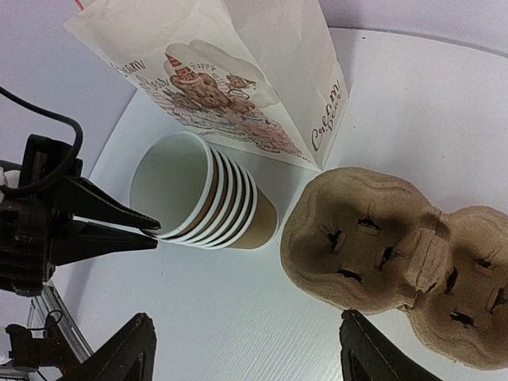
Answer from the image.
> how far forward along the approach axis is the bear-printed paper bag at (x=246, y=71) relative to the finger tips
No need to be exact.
143mm
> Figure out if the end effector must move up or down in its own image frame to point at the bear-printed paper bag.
up
